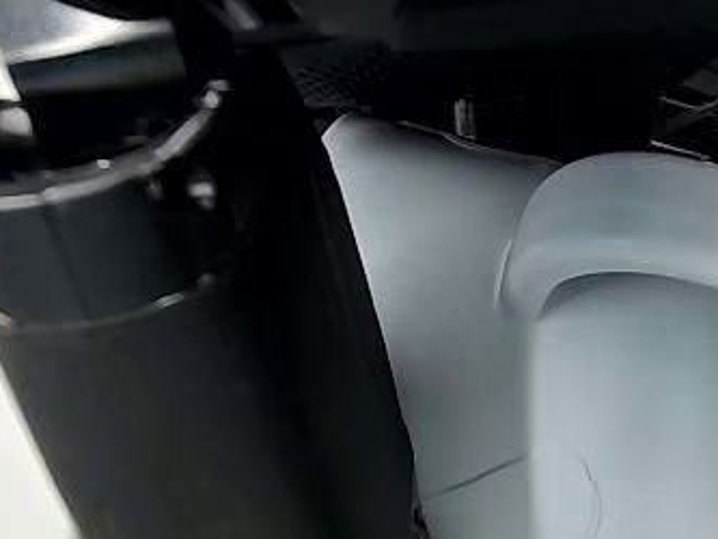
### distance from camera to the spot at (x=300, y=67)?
8.4cm

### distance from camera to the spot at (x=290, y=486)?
6.5cm

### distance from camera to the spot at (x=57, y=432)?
6.4cm

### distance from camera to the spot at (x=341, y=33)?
6.6cm

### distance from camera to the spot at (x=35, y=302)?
5.8cm

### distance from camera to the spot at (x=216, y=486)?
6.4cm

